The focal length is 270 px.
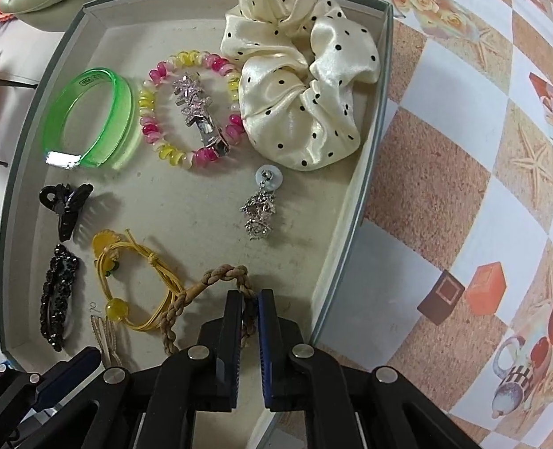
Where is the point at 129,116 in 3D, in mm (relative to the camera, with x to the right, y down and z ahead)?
(-85, -65, 136)

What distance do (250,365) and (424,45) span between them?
0.697 ft

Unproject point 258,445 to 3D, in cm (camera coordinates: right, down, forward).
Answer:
(-0.5, 10.5, 9.9)

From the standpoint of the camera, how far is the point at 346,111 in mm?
102

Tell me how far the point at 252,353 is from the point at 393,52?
0.186 m

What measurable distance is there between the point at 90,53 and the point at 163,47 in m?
0.075

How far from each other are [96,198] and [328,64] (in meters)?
0.146

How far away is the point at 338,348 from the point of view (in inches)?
5.04

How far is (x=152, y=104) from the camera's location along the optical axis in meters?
0.134

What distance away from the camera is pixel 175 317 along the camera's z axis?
0.420ft

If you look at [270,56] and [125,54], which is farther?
[125,54]

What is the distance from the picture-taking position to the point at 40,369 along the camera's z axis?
0.133 metres

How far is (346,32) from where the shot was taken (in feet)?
0.286

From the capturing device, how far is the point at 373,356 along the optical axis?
0.411 feet

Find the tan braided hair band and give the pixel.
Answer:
(183,301)

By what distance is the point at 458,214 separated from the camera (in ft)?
0.398

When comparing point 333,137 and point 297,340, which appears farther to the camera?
point 333,137

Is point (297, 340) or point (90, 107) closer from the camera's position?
point (297, 340)
